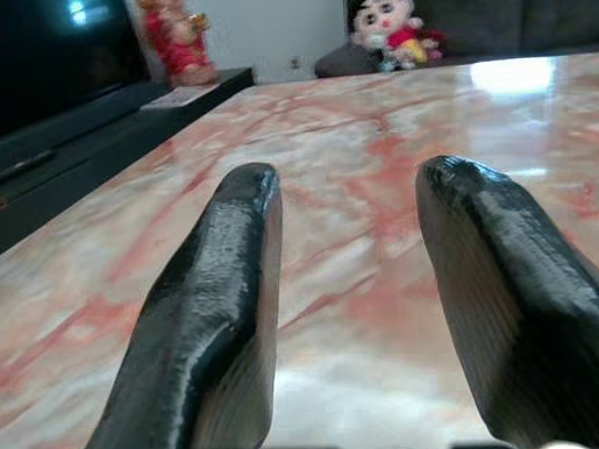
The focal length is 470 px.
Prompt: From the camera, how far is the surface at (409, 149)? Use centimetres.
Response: 54.6 centimetres

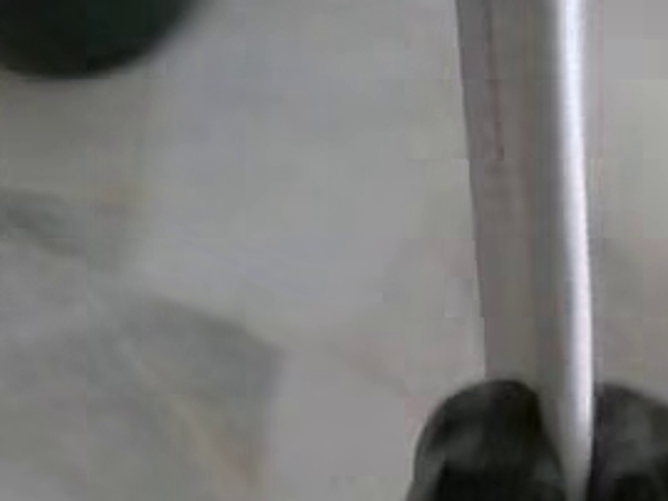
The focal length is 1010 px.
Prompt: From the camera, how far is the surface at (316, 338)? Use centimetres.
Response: 73.3 centimetres

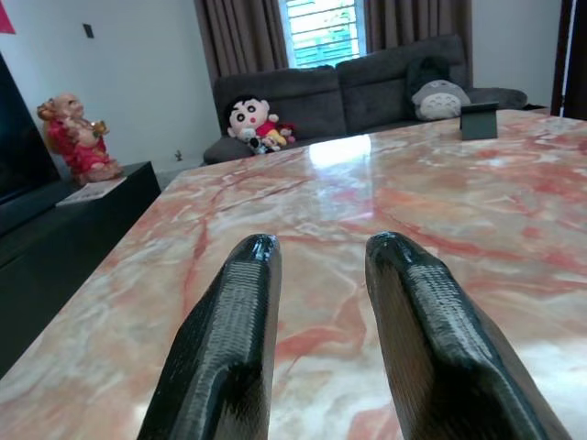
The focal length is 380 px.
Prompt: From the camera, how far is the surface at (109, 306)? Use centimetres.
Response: 41.8 centimetres

